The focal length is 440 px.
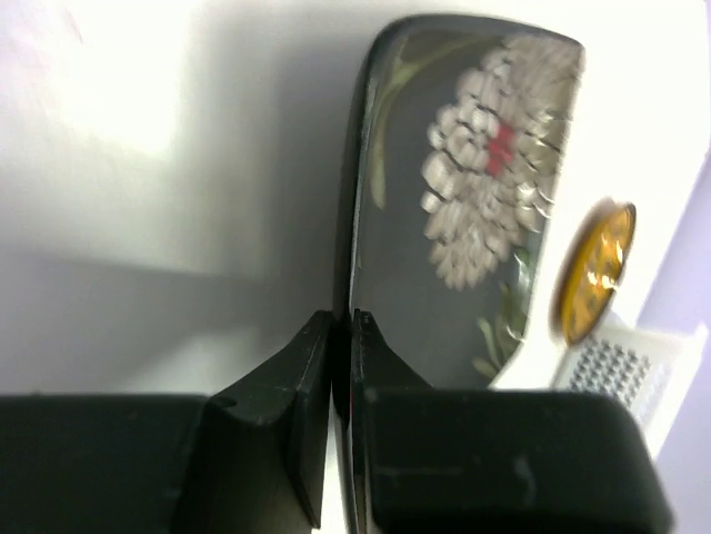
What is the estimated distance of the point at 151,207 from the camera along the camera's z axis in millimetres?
115

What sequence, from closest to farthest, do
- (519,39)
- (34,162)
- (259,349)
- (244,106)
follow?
(34,162), (244,106), (259,349), (519,39)

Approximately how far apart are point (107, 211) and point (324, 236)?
0.242 ft

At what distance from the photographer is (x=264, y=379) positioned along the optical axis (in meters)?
0.086

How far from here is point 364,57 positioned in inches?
5.76

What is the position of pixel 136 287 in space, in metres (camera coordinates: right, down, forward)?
(-0.061, 0.004, 0.119)

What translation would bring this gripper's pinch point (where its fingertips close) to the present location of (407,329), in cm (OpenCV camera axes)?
(2.7, 0.9, 4.2)

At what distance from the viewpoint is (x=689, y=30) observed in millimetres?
392

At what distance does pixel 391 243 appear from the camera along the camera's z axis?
16.8 cm

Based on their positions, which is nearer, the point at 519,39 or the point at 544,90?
the point at 519,39

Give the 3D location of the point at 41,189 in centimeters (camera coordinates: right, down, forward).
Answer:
(-7.1, -1.9, 9.7)

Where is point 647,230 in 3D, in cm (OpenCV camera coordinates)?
(38.2, -5.6, 56.8)

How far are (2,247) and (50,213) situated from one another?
0.012m

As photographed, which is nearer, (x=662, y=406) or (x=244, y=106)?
(x=244, y=106)

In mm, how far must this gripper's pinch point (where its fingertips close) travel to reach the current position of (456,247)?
76

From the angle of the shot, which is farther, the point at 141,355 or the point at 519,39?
the point at 519,39

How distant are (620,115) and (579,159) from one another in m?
0.070

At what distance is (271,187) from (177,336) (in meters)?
0.055

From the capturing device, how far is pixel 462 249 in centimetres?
20.3

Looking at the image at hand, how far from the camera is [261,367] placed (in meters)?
0.094

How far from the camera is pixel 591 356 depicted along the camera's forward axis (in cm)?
45.0

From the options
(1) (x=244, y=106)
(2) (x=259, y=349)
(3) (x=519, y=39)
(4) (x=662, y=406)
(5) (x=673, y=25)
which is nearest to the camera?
(1) (x=244, y=106)

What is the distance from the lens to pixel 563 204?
0.317 m

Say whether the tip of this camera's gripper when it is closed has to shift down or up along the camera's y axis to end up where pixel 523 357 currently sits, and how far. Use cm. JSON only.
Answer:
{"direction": "down", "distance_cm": 5.6}

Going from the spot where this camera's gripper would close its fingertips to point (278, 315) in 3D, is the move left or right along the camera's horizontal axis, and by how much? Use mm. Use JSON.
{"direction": "left", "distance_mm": 24}

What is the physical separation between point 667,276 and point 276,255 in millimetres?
869

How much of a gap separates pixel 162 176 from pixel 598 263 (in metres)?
0.387
